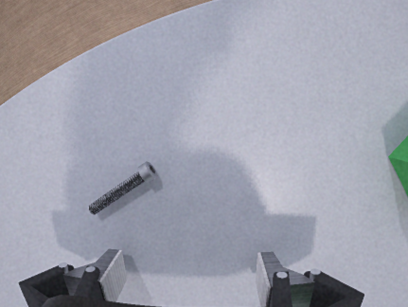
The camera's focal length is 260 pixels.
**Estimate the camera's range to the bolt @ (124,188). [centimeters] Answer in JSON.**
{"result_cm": 11.9}

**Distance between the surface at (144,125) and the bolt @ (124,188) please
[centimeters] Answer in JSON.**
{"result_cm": 3.1}

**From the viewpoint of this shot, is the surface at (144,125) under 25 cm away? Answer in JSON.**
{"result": true}

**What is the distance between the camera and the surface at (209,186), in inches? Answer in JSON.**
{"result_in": 4.9}

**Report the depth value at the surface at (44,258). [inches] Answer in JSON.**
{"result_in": 5.4}

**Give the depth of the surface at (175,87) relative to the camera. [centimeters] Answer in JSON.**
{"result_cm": 11.8}

